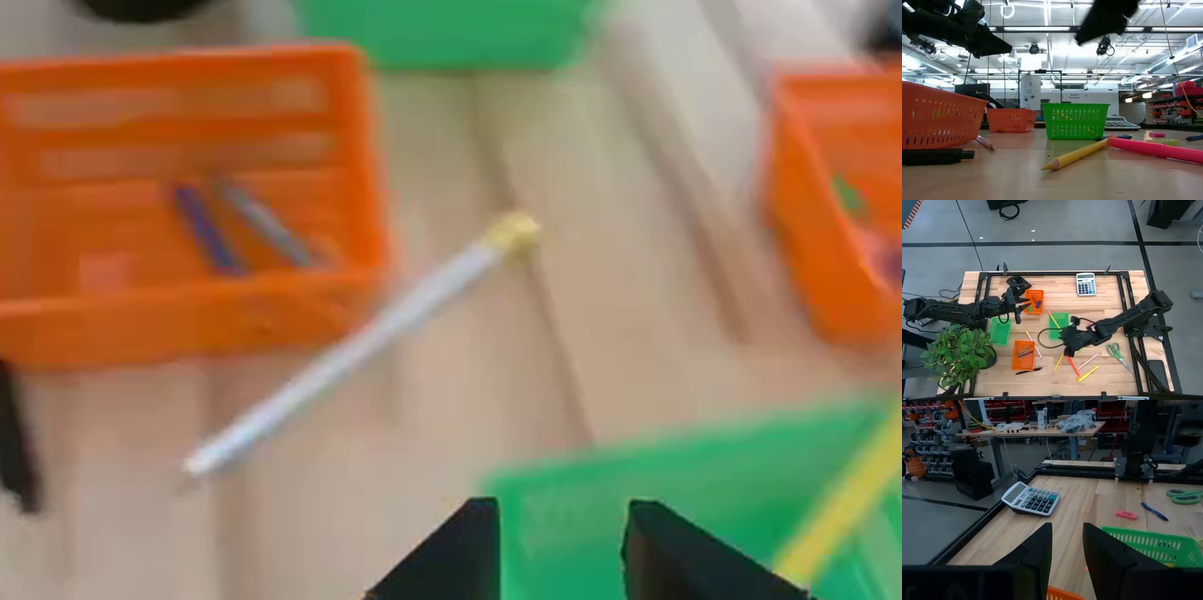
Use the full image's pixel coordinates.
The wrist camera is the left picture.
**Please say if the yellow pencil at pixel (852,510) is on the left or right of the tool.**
Right, judging by the image.

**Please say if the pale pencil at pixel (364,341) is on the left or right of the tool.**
Left, judging by the image.

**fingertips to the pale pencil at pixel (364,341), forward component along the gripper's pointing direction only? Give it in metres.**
The pale pencil at pixel (364,341): 0.195 metres.

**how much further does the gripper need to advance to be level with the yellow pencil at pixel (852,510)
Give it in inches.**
Estimated 4.5 inches.

